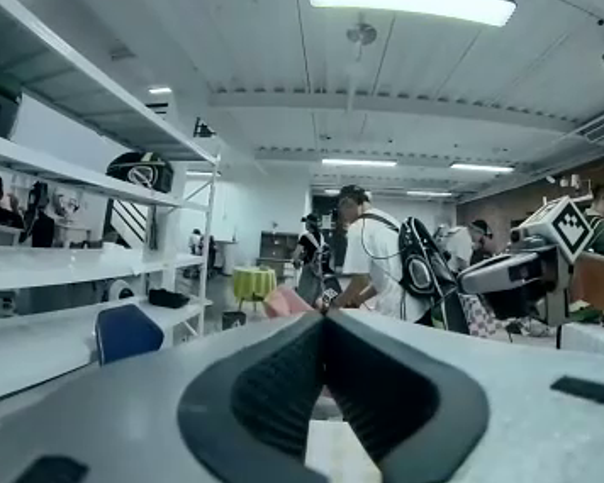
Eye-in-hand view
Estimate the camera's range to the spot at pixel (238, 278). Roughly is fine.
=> 3.7 metres
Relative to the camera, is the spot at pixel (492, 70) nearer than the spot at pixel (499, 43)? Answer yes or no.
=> no
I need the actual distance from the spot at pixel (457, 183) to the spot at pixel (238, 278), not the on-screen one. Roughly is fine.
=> 4.1 metres
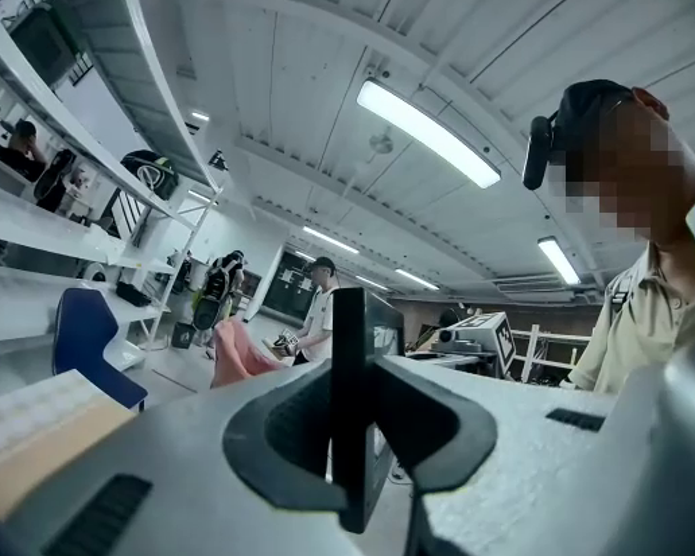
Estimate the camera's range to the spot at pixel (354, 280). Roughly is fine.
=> 4.7 metres
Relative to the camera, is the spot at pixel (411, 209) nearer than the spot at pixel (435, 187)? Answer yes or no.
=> no
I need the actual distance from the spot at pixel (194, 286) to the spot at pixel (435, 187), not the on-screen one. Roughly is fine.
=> 5.3 metres
